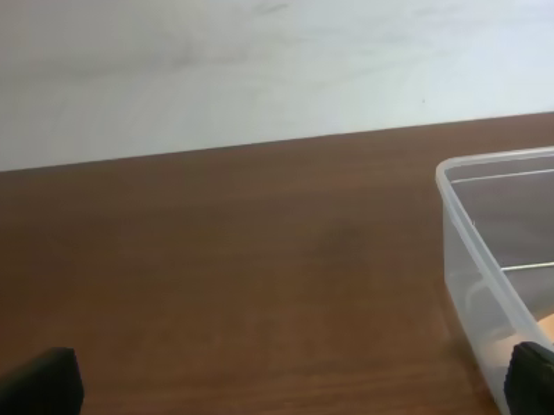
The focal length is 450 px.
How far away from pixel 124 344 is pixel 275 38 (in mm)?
393

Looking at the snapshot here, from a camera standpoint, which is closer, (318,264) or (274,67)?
(318,264)

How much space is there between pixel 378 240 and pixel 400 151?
181 mm

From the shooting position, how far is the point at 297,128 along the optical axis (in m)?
0.610

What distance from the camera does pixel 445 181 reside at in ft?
0.938

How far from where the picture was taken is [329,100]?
0.590m

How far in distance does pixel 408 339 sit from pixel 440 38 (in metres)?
0.398

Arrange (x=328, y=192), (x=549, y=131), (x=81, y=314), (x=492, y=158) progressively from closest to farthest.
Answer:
(x=492, y=158) < (x=81, y=314) < (x=328, y=192) < (x=549, y=131)

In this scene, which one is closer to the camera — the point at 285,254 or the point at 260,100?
the point at 285,254

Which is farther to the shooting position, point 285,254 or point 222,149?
point 222,149

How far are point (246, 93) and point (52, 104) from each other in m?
0.260

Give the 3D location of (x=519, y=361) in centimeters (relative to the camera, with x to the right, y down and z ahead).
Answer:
(4.9, 3.1, 8.8)

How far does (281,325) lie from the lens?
33.4 cm

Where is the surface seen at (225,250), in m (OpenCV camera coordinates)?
(-0.047, 0.040, 0.425)

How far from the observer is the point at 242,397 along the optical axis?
0.286 metres

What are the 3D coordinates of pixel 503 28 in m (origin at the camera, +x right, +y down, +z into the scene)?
(0.276, -0.218, 0.534)

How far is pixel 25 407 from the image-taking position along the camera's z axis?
0.078 meters

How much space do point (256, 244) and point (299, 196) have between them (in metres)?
0.090

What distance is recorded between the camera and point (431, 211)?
0.429 meters

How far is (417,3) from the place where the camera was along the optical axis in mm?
525

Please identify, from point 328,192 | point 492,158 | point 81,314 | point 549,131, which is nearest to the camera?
point 492,158

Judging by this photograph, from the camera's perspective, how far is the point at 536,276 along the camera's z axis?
1.090ft

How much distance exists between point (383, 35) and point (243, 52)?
0.570 feet
